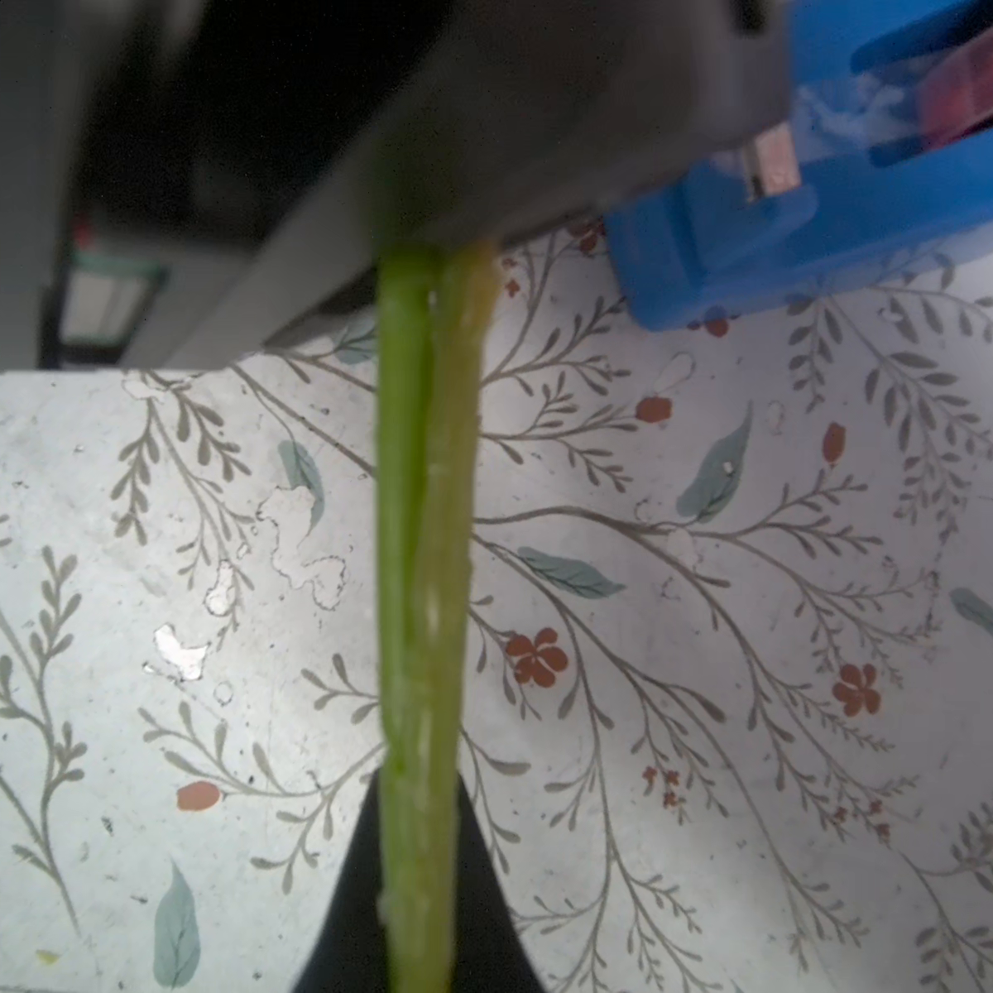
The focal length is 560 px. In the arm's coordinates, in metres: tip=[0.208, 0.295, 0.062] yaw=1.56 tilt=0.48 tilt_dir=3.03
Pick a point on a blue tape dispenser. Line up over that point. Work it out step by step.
Blue tape dispenser: pixel (967, 112)
Where the gripper would land: (411, 699)
Gap right in the image ≈ 0.102 m
Gap up in the image ≈ 0.116 m
Image right, in the arm's axes = (cos(yaw), sin(yaw)) = (cos(1.56), sin(1.56)) = (0.011, 1.000)
Image up, in the arm's axes = (-sin(yaw), cos(yaw)) = (-1.000, 0.011)
Move = gap right × image right + gap up × image up = 0.102 × (0.011, 1.000) + 0.116 × (-1.000, 0.011) = (-0.115, 0.103) m
New position = tip + move = (0.208, 0.295) + (-0.115, 0.103) = (0.093, 0.398) m
Distance to move = √((-0.115)² + 0.103²) = 0.154 m
Lined up before the move (within 0.02 m)? 0.154 ≥ 0.02, so no
